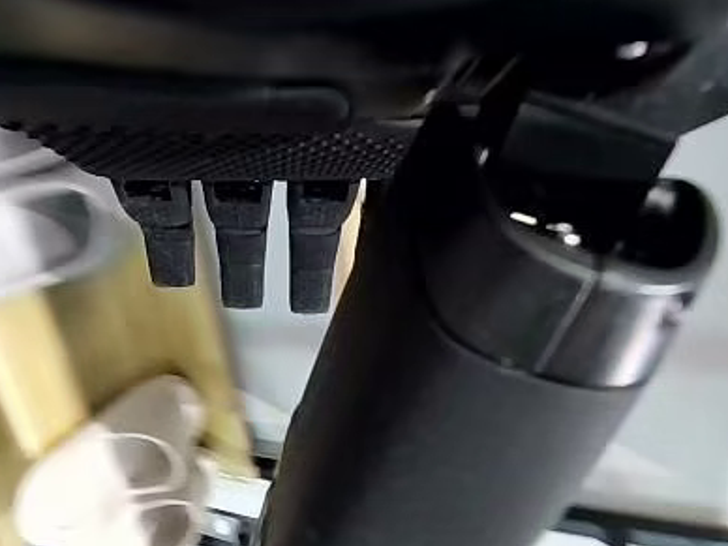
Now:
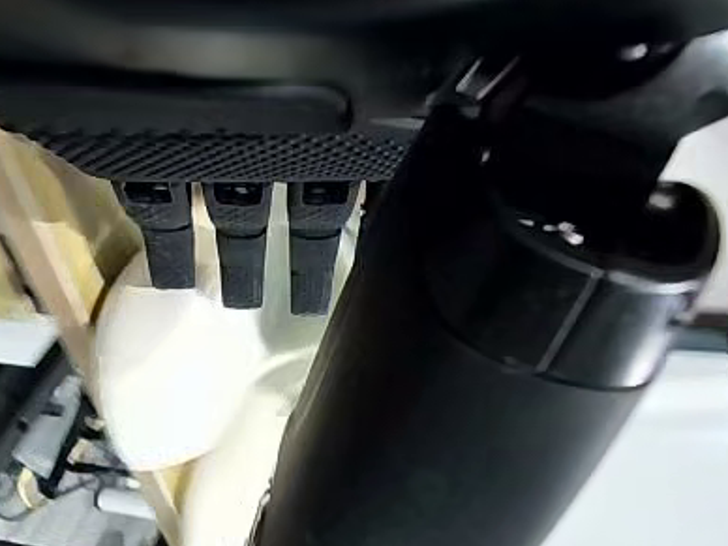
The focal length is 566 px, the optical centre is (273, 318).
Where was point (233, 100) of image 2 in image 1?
on the gripper
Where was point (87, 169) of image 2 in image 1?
on the gripper
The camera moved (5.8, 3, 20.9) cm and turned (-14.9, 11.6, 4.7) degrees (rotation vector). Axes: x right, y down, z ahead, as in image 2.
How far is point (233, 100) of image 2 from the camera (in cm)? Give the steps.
Match in image 1: it moves with the camera, so can't triangulate
Estimated depth: about 5.4 cm
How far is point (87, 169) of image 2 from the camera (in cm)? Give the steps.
Match in image 1: it moves with the camera, so can't triangulate
Estimated depth: about 8.7 cm
